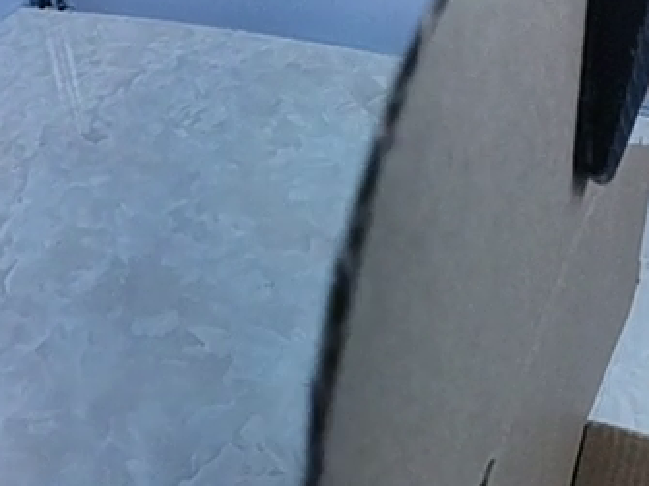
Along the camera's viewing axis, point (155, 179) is 437 mm out.
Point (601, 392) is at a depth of 313 mm.
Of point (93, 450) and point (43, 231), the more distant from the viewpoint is point (43, 231).
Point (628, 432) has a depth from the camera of 200 mm.
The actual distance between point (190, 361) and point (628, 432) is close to 212 mm.
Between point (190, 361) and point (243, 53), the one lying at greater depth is point (243, 53).
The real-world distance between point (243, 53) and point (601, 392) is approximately 394 mm.
